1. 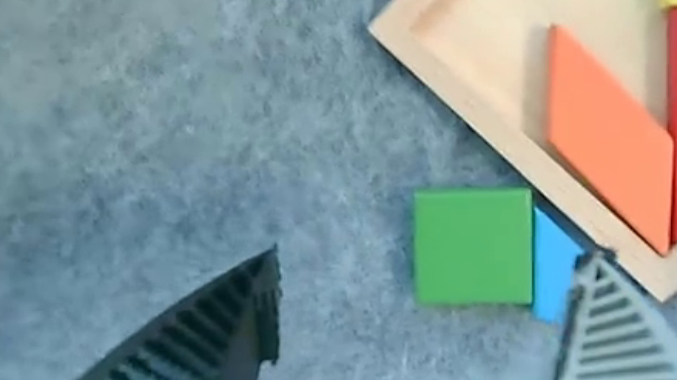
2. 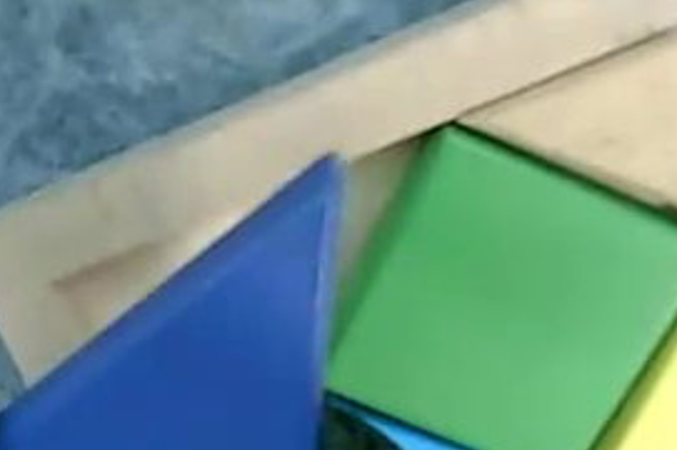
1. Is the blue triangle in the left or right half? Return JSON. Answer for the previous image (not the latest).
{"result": "right"}
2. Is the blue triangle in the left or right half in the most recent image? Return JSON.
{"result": "left"}
